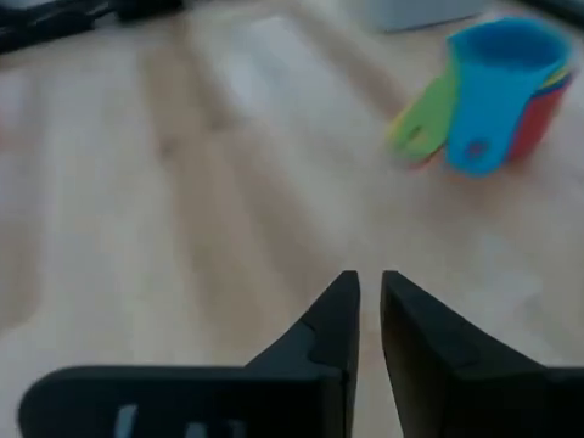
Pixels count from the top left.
Which is farther out, the surface at <128, 187> or the surface at <48, 293>?
The surface at <128, 187> is the more distant one.
Tell me how far into the scene the surface at <16, 340> sits, measured from the camera. Answer in metres.
Approximately 0.239 metres.
Tell me how far it is between the surface at <128, 187> and the surface at <471, 147>. Answer in metres.
I get 0.253 metres.
How distant is the surface at <403, 269> from the surface at <191, 323> in metres?
Straight line: 0.123 metres.
